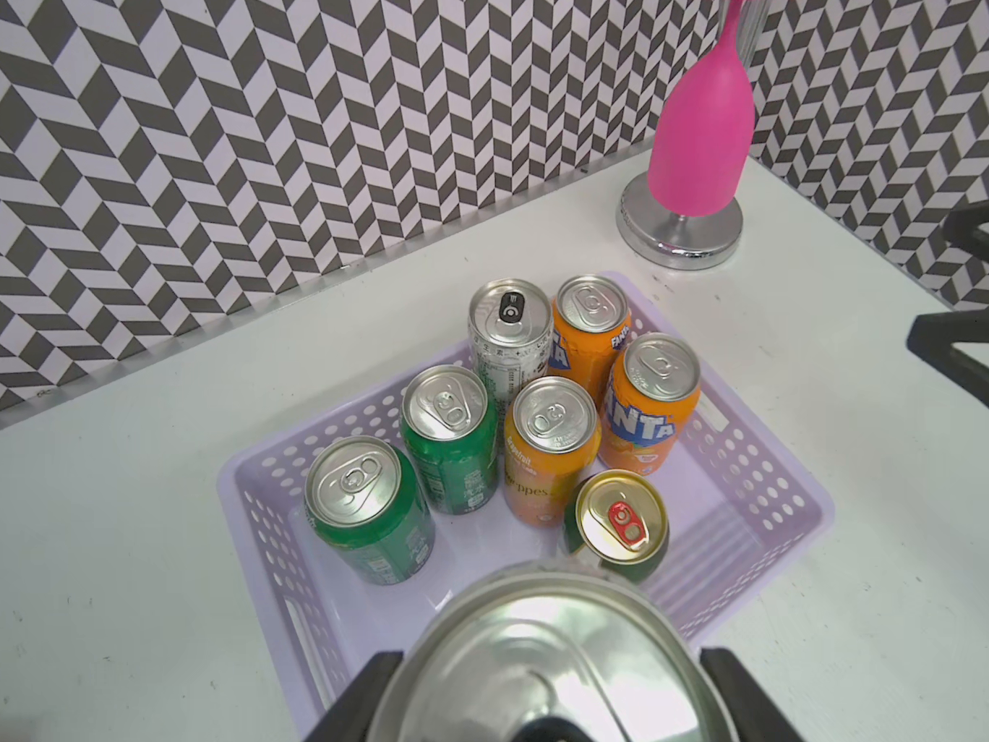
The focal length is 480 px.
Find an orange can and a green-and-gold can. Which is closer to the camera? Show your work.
Orange can: at (653, 384), depth ≈ 33.4 cm
Green-and-gold can: at (614, 516), depth ≈ 28.9 cm
Compare the depths: 28.9 < 33.4
Closer: green-and-gold can
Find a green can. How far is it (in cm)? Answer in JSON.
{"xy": [364, 505], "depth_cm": 28.1}
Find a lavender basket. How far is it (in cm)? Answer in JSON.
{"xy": [750, 508], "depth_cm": 39.8}
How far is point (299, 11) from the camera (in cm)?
37.7
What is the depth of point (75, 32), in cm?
31.4
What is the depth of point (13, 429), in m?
0.420
